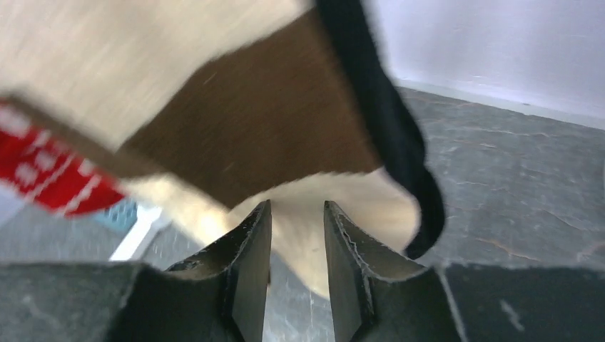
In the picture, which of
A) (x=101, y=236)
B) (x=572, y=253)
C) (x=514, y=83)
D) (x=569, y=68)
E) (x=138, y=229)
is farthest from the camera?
(x=101, y=236)

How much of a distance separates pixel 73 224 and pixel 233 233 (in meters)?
0.595

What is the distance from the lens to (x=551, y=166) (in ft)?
1.091

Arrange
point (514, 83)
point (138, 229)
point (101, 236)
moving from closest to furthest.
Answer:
point (514, 83)
point (138, 229)
point (101, 236)

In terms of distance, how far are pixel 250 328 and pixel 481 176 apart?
13.75 inches

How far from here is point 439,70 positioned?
0.445m

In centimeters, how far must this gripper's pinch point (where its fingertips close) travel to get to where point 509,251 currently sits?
26.2

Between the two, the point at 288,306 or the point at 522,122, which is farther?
the point at 522,122

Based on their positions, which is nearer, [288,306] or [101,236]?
[288,306]

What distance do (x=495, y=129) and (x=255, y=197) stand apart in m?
0.353

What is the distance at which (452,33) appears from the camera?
393mm

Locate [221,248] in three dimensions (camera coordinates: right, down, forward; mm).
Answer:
(-23, 22, 88)

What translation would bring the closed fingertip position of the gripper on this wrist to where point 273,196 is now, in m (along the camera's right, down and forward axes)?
(-0.012, -0.005, 0.005)

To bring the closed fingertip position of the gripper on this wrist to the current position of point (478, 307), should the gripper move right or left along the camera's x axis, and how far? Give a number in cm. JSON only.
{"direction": "right", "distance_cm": 2.0}

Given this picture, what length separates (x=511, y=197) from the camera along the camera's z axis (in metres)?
0.328

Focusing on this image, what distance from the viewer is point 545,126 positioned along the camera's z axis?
1.183 feet

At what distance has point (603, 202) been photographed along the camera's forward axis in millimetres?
297

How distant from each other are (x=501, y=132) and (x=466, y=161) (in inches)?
2.30

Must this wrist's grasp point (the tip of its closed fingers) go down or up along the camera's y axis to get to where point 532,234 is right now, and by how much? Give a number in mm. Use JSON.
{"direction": "down", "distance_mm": 45}

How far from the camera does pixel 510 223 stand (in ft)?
1.028

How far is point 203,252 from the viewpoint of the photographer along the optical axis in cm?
8.6

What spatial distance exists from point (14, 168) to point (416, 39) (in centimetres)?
45.6

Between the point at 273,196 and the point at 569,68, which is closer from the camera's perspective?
the point at 273,196

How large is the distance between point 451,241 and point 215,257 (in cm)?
30.7

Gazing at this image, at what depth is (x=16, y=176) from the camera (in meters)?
0.194

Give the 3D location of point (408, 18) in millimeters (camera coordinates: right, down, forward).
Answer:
(146, -209, 415)

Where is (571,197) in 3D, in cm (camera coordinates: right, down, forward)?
(27.3, 2.5, 30.8)
